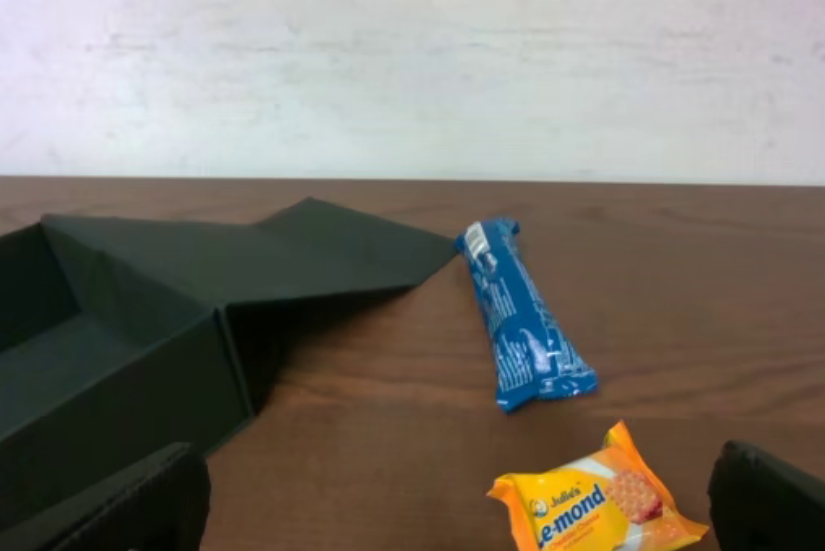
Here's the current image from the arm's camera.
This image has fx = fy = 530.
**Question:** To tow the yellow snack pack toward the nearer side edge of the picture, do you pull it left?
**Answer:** no

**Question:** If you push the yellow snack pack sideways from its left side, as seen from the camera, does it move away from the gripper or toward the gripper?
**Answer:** away from the gripper

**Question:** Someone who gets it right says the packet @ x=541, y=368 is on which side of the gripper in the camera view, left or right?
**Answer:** right

